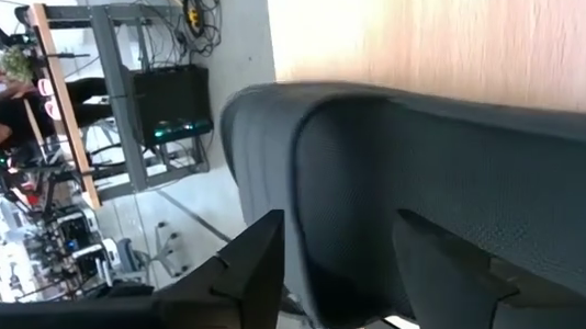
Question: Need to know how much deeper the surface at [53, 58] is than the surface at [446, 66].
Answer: 200 centimeters

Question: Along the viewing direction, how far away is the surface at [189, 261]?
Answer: 389 centimeters

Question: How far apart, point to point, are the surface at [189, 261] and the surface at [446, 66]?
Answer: 409 centimeters

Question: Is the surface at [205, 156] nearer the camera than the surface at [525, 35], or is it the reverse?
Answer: The surface at [525, 35]

